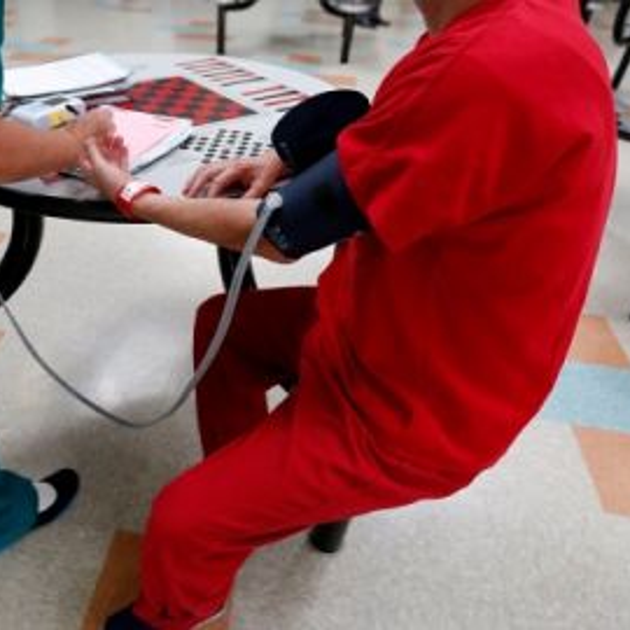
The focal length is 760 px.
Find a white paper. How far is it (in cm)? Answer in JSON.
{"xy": [64, 75], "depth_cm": 171.1}
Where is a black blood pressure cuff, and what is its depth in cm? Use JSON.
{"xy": [311, 211], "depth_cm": 103.3}
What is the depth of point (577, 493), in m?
1.835
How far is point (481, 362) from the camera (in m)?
1.121
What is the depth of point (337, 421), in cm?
122.6
